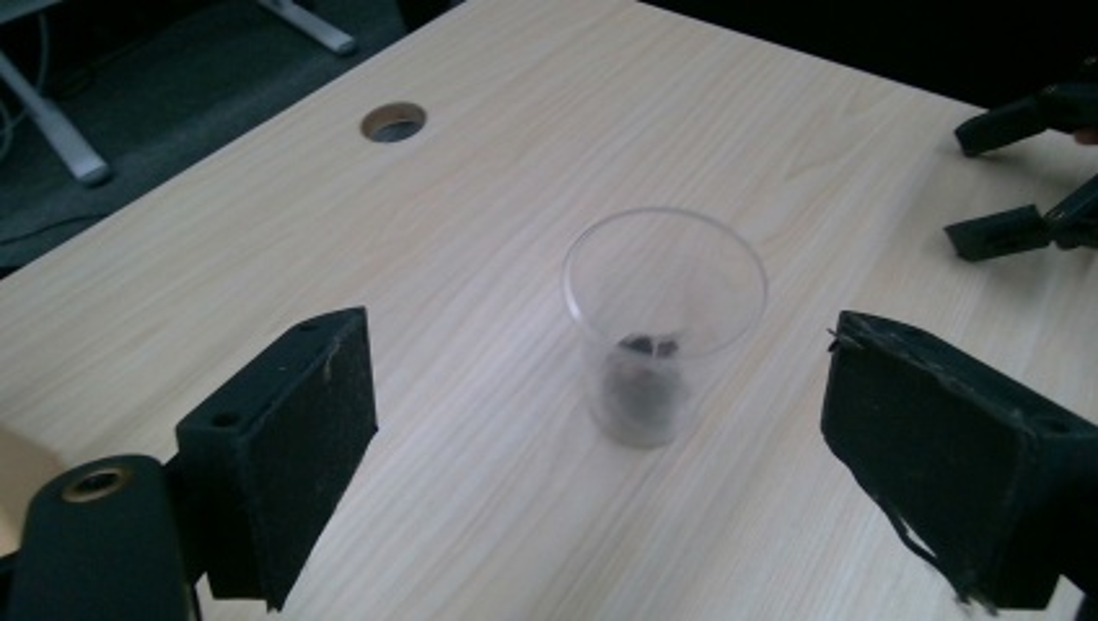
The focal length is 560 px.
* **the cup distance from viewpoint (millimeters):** 241
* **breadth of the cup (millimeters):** 71
